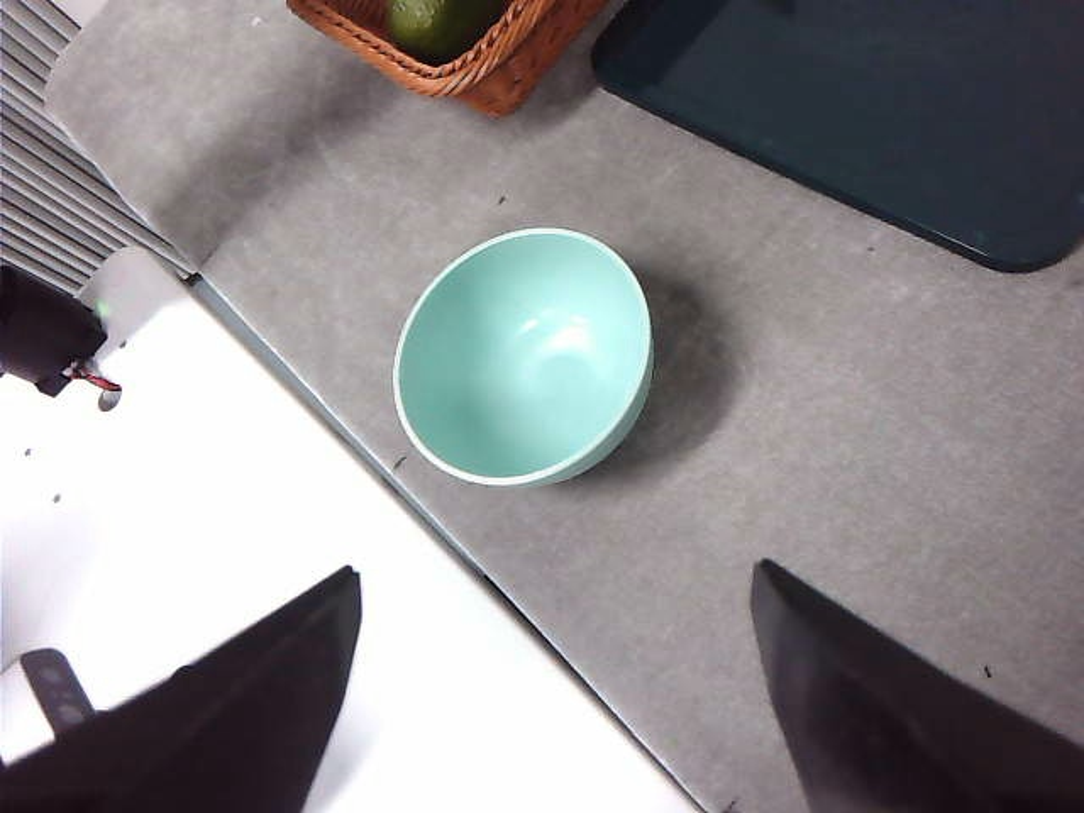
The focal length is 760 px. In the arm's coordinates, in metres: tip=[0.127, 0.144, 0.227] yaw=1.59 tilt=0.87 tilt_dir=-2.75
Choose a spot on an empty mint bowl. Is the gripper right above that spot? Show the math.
Empty mint bowl: at (524, 359)
Going straight down, the gripper lands at: (763, 686)
Offset right in the picture ≈ -0.100 m
Offset up in the picture ≈ 0.154 m
Picture right, in the arm's axes = (cos(yaw), sin(yaw)) = (cos(1.59), sin(1.59)) = (-0.019, 1.000)
Picture up, in the arm's axes = (-sin(yaw), cos(yaw)) = (-1.000, -0.019)
Move = offset right × picture right + offset up × picture up = -0.100 × (-0.019, 1.000) + 0.154 × (-1.000, -0.019) = (-0.152, -0.103) m
Goal = tip + move = (0.127, 0.144) + (-0.152, -0.103) = (-0.025, 0.041) m
Distance to move = √((-0.152)² + (-0.103)²) = 0.184 m
Lined up (within 0.02 m)? 0.184 ≥ 0.02, so no
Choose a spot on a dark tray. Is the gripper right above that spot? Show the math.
Dark tray: at (881, 121)
Going straight down, the gripper lands at: (763, 686)
Offset right in the picture ≈ 0.080 m
Offset up in the picture ≈ 0.248 m
Picture right, in the arm's axes = (cos(yaw), sin(yaw)) = (cos(1.59), sin(1.59)) = (-0.019, 1.000)
Picture up, in the arm's axes = (-sin(yaw), cos(yaw)) = (-1.000, -0.019)
Move = offset right × picture right + offset up × picture up = 0.080 × (-0.019, 1.000) + 0.248 × (-1.000, -0.019) = (-0.250, 0.075) m
Goal = tip + move = (0.127, 0.144) + (-0.250, 0.075) = (-0.123, 0.219) m
Distance to move = √((-0.250)² + 0.075²) = 0.261 m
Lined up (within 0.02 m)? 0.261 ≥ 0.02, so no
